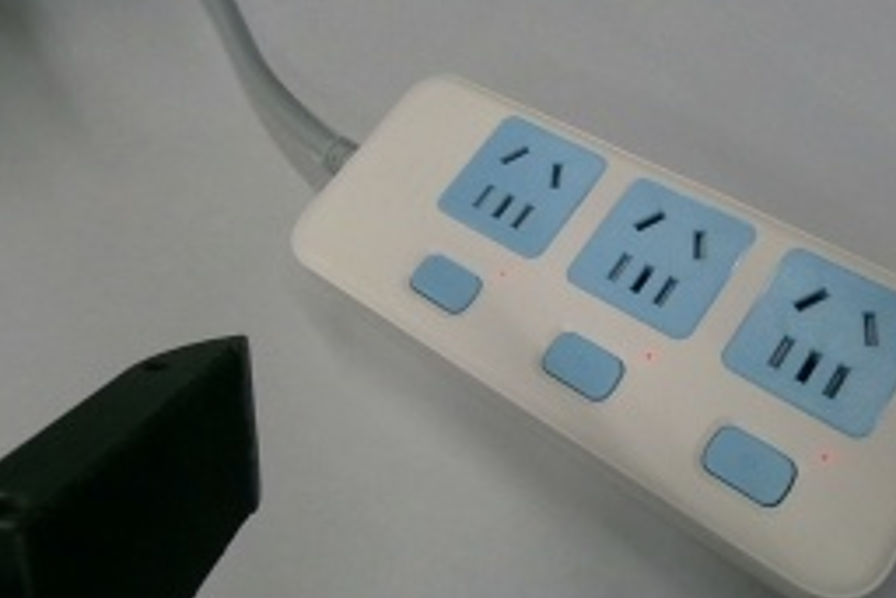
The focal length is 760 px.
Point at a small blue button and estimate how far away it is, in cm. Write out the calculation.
Location: (582, 365)
Opposite edges: (550, 346), (613, 384)
Size in the image = √((613 − 550)² + (384 − 346)²) = 74 px
Real size ≈ 1.7 cm
Depth = focal length × real size ÷ size in the image = 760 × 1.7 ÷ 74 = 17.5 cm
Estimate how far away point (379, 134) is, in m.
0.215
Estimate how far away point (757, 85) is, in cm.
23.0
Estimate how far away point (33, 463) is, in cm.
6.4
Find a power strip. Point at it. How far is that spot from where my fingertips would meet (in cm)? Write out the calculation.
Where the fingertips would meet: pixel (598, 348), depth ≈ 11.2 cm
Power strip: pixel (754, 368), depth ≈ 16.4 cm
Forward = object depth − fingertip depth = 16.4 − 11.2 = 5.2 cm
Right of the fingertips ≈ 3.8 cm
Down from the fingertips ≈ 0.8 cm
Straight-line distance = √(forward² + right² + down²) = √(5.2² + 3.8² + 0.8²) = 6.5 cm
